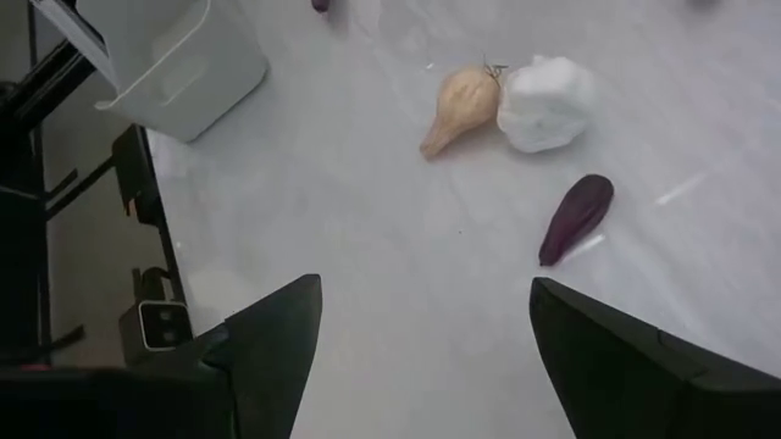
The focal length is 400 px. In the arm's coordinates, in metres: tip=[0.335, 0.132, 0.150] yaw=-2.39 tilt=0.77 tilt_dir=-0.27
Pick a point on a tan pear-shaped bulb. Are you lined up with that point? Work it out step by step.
Tan pear-shaped bulb: pixel (461, 109)
Spot straight below the gripper: (523, 312)
Gap right in the image ≈ -0.022 m
Gap up in the image ≈ 0.129 m
Image right, in the arm's axes = (cos(yaw), sin(yaw)) = (cos(-2.39), sin(-2.39)) = (-0.731, -0.683)
Image up, in the arm's axes = (-sin(yaw), cos(yaw)) = (0.683, -0.731)
Move = gap right * image right + gap up * image up = -0.022 * (-0.731, -0.683) + 0.129 * (0.683, -0.731) = (0.104, -0.079) m
Goal = tip + move = (0.335, 0.132) + (0.104, -0.079) = (0.439, 0.053) m
Length of the move = sqrt(0.104^2 + (-0.079)^2) = 0.131 m
Lined up (within 0.02 m)? 0.131 >= 0.02, so no
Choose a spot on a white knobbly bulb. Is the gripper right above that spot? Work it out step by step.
White knobbly bulb: pixel (544, 103)
Spot straight below the gripper: (523, 312)
Gap right in the image ≈ 0.028 m
Gap up in the image ≈ 0.112 m
Image right, in the arm's axes = (cos(yaw), sin(yaw)) = (cos(-2.39), sin(-2.39)) = (-0.731, -0.683)
Image up, in the arm's axes = (-sin(yaw), cos(yaw)) = (0.683, -0.731)
Move = gap right * image right + gap up * image up = 0.028 * (-0.731, -0.683) + 0.112 * (0.683, -0.731) = (0.056, -0.101) m
Goal = tip + move = (0.335, 0.132) + (0.056, -0.101) = (0.391, 0.031) m
Length of the move = sqrt(0.056^2 + (-0.101)^2) = 0.115 m
Lined up (within 0.02 m)? 0.115 >= 0.02, so no
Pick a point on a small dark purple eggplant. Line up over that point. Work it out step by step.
Small dark purple eggplant: pixel (576, 218)
Spot straight below the gripper: (523, 312)
Gap right in the image ≈ 0.036 m
Gap up in the image ≈ 0.051 m
Image right, in the arm's axes = (cos(yaw), sin(yaw)) = (cos(-2.39), sin(-2.39)) = (-0.731, -0.683)
Image up, in the arm's axes = (-sin(yaw), cos(yaw)) = (0.683, -0.731)
Move = gap right * image right + gap up * image up = 0.036 * (-0.731, -0.683) + 0.051 * (0.683, -0.731) = (0.009, -0.062) m
Goal = tip + move = (0.335, 0.132) + (0.009, -0.062) = (0.344, 0.070) m
Length of the move = sqrt(0.009^2 + (-0.062)^2) = 0.063 m
Lined up before the move (within 0.02 m)? 0.063 >= 0.02, so no
